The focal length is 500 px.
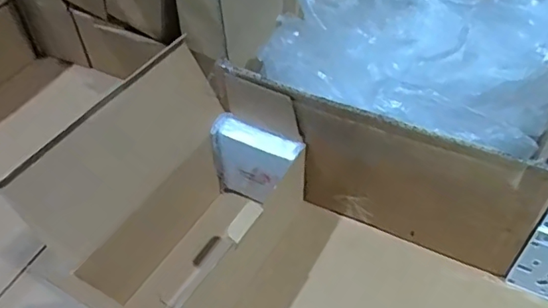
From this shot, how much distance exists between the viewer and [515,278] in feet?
1.524

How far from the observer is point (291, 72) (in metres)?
0.461

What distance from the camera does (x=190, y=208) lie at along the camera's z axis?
0.514 metres

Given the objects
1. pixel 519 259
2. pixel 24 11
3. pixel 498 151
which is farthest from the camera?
pixel 24 11

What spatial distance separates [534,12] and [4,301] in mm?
610

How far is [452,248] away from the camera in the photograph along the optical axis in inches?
19.15

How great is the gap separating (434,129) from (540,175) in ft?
0.270

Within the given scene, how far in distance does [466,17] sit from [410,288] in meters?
0.283

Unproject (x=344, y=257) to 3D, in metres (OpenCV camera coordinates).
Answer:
(0.069, 0.101, 0.488)

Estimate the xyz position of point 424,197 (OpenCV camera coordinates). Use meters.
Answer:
(0.139, 0.040, 0.464)

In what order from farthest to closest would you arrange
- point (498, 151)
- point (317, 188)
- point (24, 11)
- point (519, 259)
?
1. point (24, 11)
2. point (317, 188)
3. point (519, 259)
4. point (498, 151)

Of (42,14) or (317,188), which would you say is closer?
(317,188)

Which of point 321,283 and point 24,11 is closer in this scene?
point 321,283

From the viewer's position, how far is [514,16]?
20.93 inches

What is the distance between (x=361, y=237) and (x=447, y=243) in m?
0.082

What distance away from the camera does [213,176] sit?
0.539 metres

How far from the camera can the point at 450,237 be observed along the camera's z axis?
0.480m

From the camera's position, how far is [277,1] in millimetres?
522

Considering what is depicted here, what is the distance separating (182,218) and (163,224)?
0.106 ft

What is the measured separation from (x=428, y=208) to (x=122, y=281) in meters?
0.290

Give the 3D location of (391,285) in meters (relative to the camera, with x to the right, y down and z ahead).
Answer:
(0.108, 0.121, 0.462)

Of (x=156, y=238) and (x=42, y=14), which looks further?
(x=42, y=14)

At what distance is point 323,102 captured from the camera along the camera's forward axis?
17.15 inches
